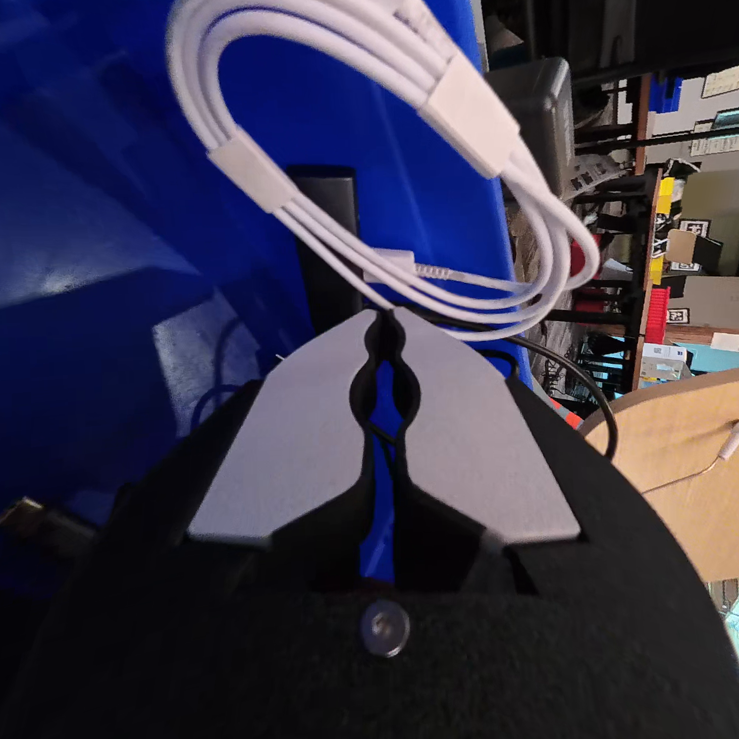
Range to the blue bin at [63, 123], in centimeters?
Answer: Close to 11 centimeters.
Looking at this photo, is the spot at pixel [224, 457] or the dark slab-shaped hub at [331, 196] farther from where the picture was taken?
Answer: The dark slab-shaped hub at [331, 196] is further away.
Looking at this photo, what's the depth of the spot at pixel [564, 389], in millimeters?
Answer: 4368 millimeters from the camera.
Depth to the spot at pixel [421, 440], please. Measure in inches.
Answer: It's roughly 3 inches from the lens.
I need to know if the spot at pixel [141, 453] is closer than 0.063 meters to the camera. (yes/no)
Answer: no
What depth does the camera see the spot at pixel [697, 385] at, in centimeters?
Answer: It's roughly 22 centimeters from the lens.
